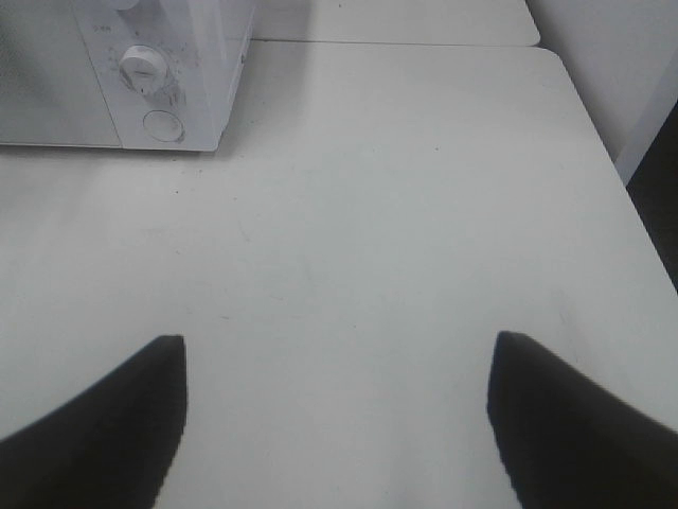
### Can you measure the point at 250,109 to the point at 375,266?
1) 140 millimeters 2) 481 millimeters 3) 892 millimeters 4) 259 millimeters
4) 259 millimeters

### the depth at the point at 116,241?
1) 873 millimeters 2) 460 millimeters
2) 460 millimeters

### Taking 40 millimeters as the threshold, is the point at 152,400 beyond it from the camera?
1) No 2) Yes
2) Yes

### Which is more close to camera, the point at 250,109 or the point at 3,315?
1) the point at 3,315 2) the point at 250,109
1) the point at 3,315

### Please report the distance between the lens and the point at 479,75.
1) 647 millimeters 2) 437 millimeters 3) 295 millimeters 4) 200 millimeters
1) 647 millimeters

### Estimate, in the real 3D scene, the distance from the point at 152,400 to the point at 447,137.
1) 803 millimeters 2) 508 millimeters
2) 508 millimeters

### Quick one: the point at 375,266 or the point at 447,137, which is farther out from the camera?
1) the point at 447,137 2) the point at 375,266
1) the point at 447,137

